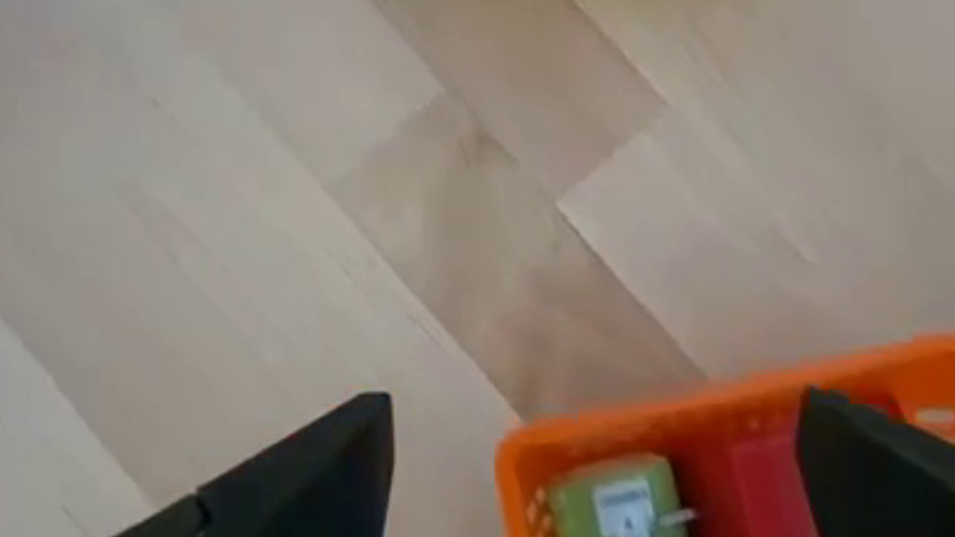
To be level with the orange bin at (734, 432), the gripper must still advance 6.9 centimetres.
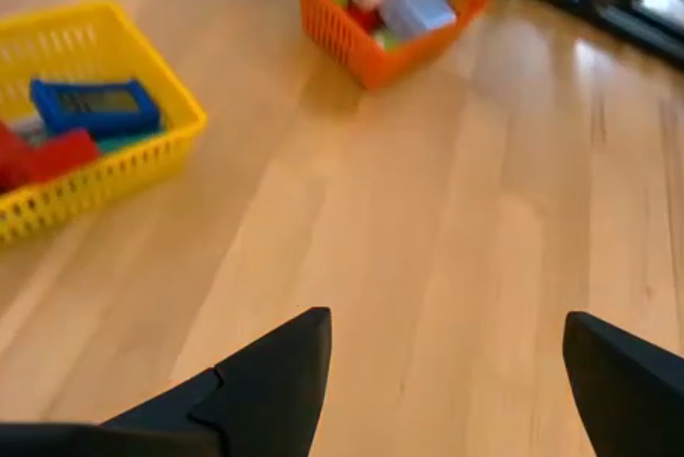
To be level with the blue digital clock at (94, 107), the gripper must still advance 21.1 centimetres.
